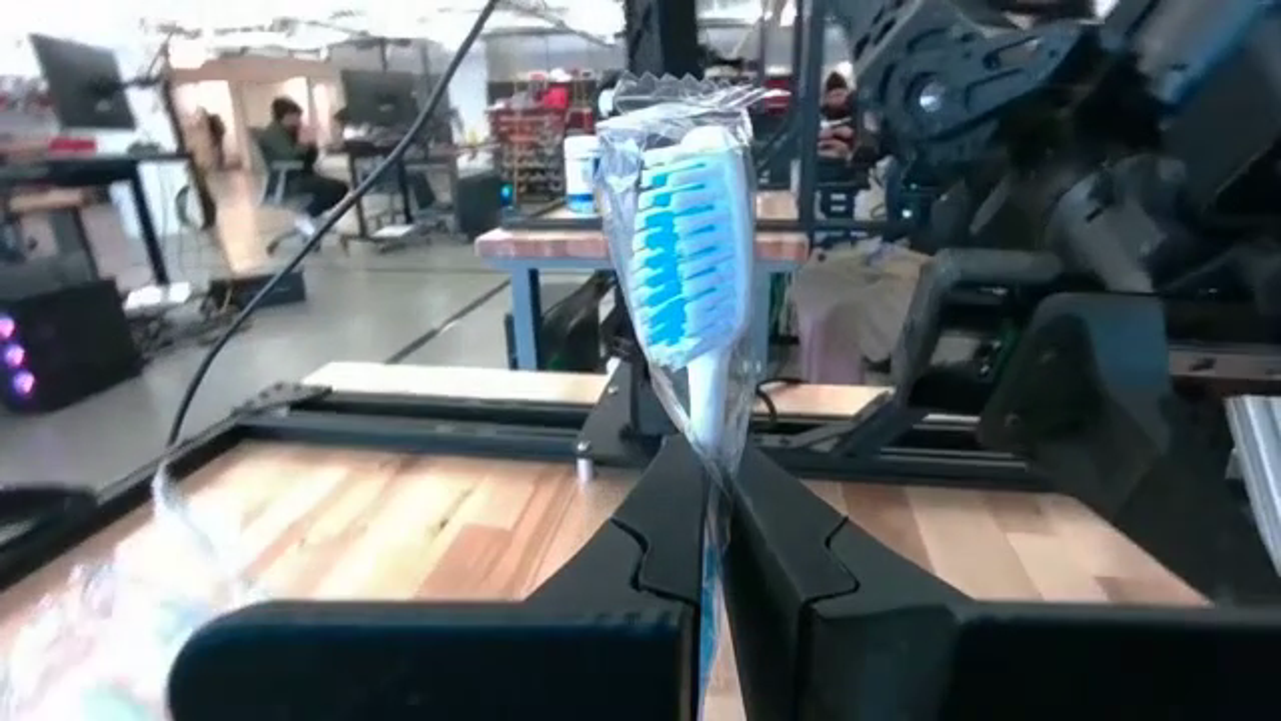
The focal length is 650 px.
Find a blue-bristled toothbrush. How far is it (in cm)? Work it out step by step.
Position in the image: (691, 241)
Opposite edges: (631, 286), (748, 293)
Size in the image = sqrt((748 - 631)^2 + (293 - 286)^2) = 117 px
Physical size ≈ 1.7 cm
Distance = focal length * physical size / size in the image = 650 * 1.7 / 117 = 9.4 cm
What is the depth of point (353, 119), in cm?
448.2
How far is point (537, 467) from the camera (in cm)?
50.6
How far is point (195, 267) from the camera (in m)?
3.785
